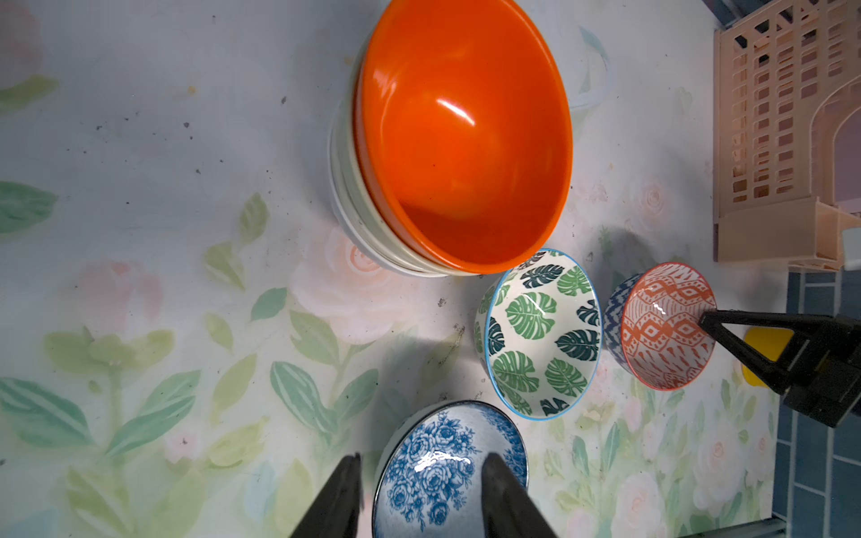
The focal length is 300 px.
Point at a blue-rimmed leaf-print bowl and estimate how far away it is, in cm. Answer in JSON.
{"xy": [539, 329], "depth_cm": 28.3}
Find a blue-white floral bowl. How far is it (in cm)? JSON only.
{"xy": [441, 445], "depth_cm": 24.0}
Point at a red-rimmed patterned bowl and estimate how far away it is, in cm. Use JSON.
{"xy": [665, 350], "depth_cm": 33.4}
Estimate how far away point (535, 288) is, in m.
0.28
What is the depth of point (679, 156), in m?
0.41
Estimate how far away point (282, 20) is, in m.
0.20
